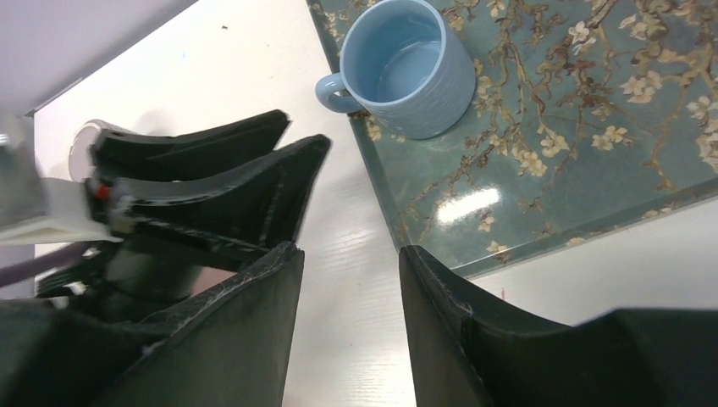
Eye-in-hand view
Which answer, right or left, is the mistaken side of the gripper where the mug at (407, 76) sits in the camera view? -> Left.
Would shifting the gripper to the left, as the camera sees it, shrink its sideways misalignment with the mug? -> No.
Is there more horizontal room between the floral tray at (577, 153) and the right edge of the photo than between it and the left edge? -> No.
